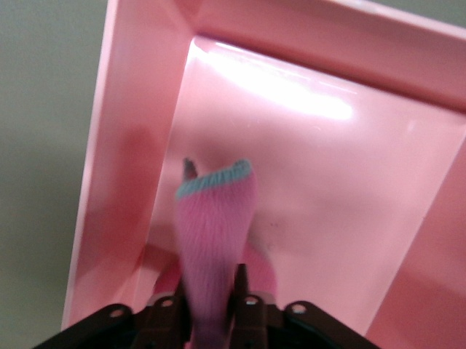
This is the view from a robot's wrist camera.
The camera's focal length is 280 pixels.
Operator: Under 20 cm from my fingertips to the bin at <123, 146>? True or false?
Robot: True.
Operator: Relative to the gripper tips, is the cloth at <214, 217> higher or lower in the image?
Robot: Higher.
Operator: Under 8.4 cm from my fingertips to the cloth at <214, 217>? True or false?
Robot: True.
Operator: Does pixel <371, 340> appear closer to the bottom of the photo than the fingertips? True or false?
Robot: True.
